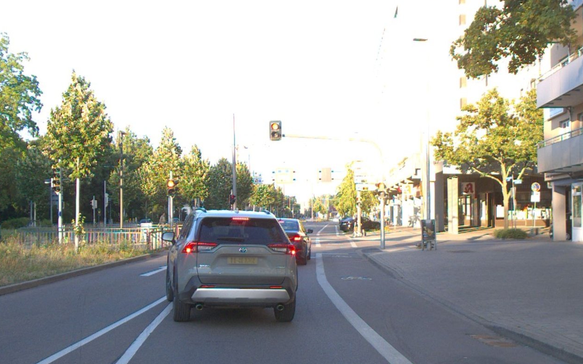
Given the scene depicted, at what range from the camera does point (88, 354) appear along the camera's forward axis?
27.6 feet

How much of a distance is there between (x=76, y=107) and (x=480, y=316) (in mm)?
18164

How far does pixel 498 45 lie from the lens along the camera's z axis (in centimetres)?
1894

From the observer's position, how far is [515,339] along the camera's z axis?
10.4 meters

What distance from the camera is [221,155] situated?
238 feet

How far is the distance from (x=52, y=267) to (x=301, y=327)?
33.1ft

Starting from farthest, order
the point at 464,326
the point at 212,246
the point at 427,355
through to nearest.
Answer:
the point at 464,326 → the point at 212,246 → the point at 427,355

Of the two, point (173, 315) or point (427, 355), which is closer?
point (427, 355)

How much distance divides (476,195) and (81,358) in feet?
231

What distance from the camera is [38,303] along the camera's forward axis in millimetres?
13196

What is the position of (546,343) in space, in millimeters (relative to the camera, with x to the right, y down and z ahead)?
(3180, 1923, 9343)

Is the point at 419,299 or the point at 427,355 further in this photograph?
the point at 419,299

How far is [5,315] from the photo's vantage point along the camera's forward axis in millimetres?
11553

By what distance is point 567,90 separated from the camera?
2973 cm

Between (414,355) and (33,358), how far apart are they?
14.3ft

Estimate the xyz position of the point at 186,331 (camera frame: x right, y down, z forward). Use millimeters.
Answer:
(-1490, 2023, 10554)

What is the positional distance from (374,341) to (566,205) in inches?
1196

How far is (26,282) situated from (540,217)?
5834cm

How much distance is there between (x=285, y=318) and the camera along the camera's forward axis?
36.8ft

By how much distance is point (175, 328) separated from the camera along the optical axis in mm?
10566

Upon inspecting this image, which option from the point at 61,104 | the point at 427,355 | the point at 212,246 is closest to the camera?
the point at 427,355

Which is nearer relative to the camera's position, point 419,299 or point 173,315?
point 173,315

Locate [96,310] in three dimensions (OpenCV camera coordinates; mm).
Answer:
(-3303, 2073, 12538)
